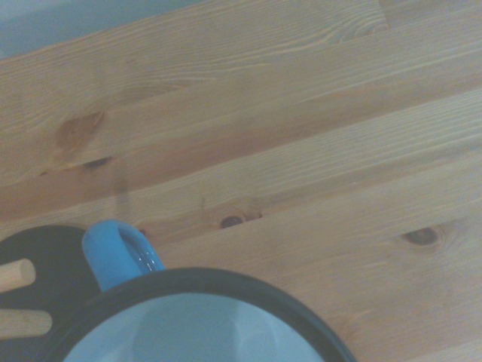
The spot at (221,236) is 0.0 cm above the tabletop.
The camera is 38.6 cm above the tabletop.
